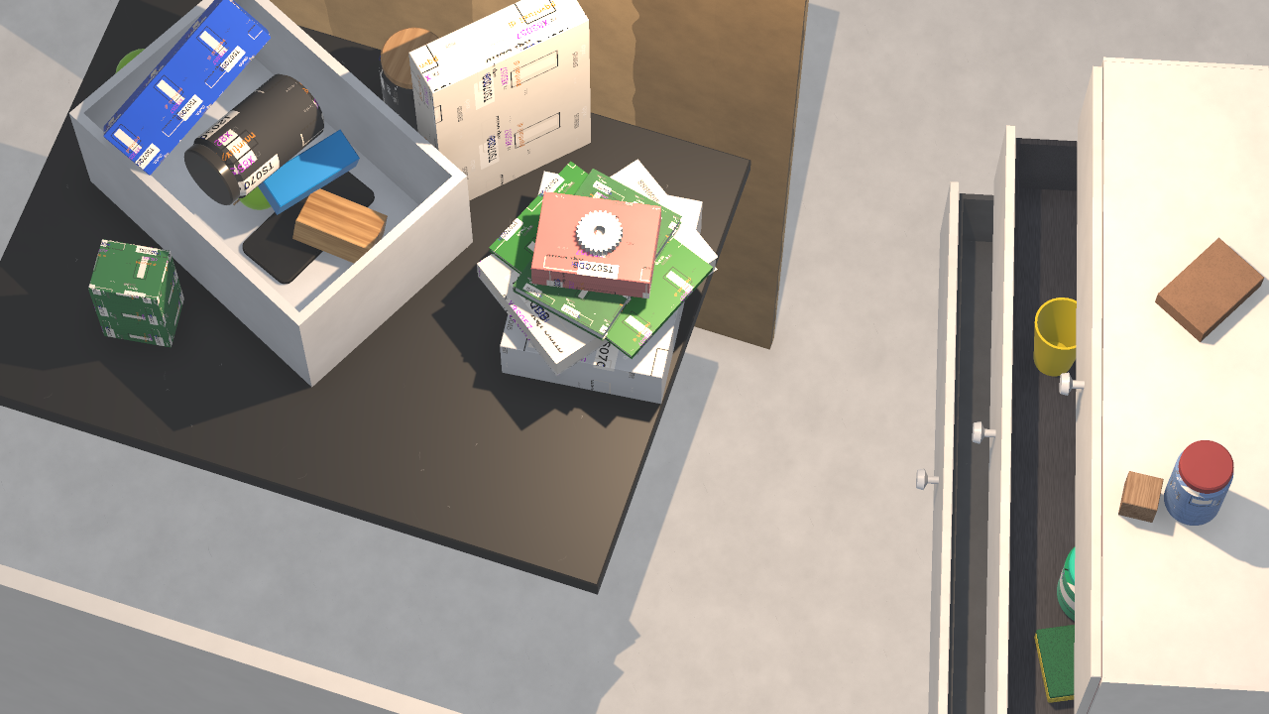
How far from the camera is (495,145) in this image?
383.7 cm

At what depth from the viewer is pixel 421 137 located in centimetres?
376.9

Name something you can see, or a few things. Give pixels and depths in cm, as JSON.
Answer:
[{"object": "jar", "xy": [254, 139], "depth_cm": 376.3}]

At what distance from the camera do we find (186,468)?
187.11 inches

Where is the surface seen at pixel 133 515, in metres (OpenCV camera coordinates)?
(-0.712, 0.225, 4.723)

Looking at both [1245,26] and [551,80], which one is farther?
[1245,26]

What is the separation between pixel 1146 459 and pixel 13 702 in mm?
1334

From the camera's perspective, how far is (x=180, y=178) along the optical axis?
3.934m

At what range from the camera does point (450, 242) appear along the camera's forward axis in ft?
12.634

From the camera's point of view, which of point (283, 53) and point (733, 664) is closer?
point (283, 53)

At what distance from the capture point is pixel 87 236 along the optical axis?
390.6cm

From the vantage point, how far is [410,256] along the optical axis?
3.786 metres

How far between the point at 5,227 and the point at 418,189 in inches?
48.45

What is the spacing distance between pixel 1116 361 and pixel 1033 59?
3.939ft

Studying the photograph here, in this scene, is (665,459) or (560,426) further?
(665,459)

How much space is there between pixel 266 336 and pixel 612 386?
1.320ft

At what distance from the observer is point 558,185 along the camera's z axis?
380.2cm

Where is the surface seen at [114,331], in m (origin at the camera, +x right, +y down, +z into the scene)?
(-0.600, -0.029, 3.835)
